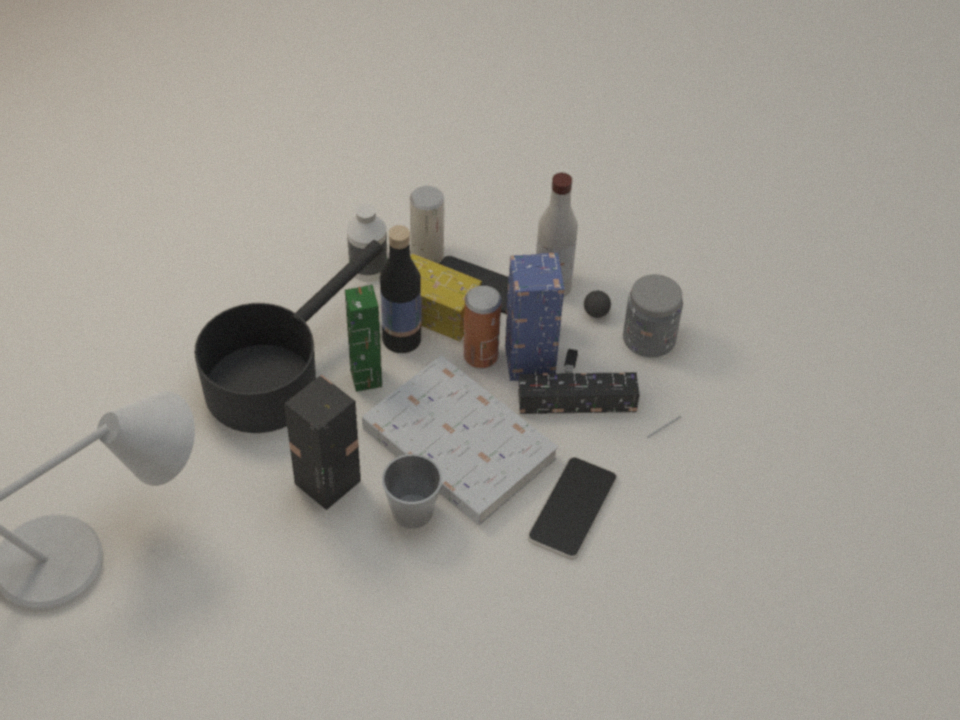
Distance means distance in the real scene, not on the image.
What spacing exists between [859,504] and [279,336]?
875mm

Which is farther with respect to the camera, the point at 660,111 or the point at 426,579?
the point at 660,111

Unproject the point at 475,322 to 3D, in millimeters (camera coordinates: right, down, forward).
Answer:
(-6, -54, 2134)

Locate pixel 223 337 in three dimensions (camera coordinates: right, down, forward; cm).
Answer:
(-37.8, -3.3, 218.5)

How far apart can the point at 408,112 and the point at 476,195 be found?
0.764 ft

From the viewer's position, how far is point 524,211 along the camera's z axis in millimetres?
2427

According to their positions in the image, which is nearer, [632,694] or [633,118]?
[632,694]

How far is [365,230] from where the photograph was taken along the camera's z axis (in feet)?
7.375

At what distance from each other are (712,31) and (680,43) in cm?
7.2

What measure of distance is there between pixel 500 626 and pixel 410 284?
0.507 m

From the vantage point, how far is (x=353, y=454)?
6.630 feet

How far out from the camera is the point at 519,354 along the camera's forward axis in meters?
2.156

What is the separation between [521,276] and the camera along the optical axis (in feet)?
6.777

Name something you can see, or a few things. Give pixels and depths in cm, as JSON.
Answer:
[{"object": "bottle", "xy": [559, 227], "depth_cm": 219.0}, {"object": "jar", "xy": [653, 316], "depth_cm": 216.4}]

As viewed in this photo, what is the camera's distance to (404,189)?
245.3 cm

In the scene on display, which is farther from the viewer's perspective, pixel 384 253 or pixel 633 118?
pixel 633 118

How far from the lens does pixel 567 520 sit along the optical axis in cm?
204.3

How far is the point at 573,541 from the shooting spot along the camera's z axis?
2.022 meters
